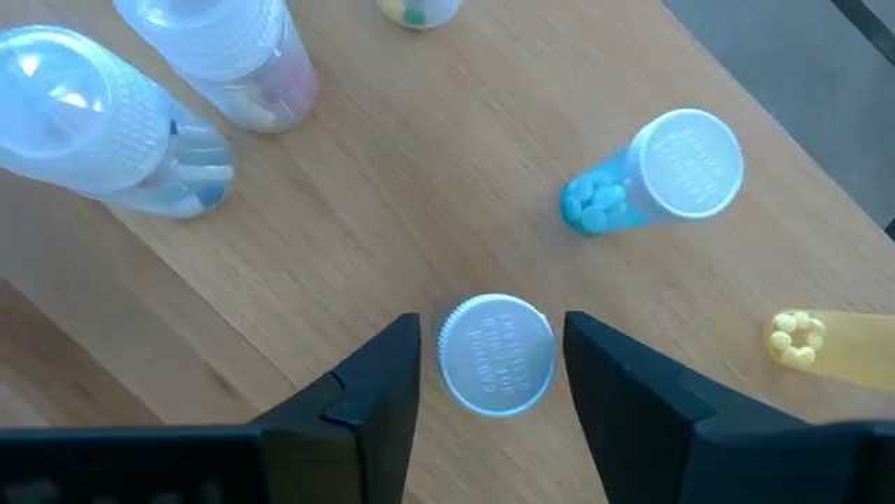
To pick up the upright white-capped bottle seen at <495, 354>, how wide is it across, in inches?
About 1.0 inches
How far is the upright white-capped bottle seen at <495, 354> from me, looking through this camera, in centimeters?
About 10.0 centimeters
